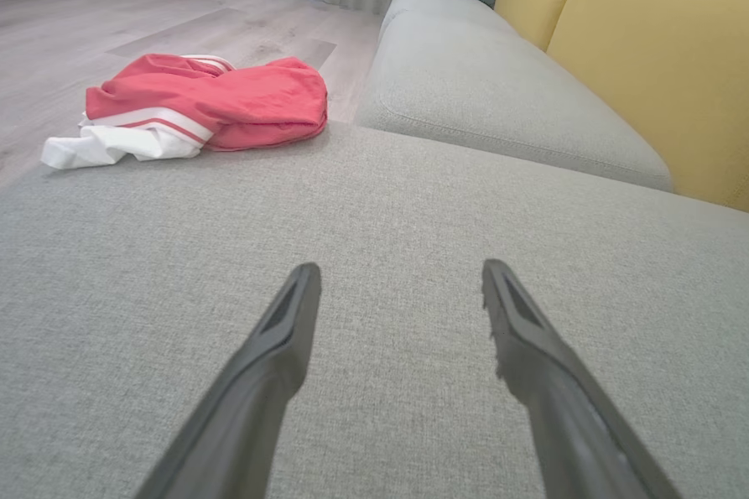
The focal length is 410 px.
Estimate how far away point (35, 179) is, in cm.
29.6
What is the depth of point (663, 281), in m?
0.313
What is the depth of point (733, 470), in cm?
20.4
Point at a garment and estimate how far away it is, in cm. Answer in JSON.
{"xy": [184, 104], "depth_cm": 31.8}
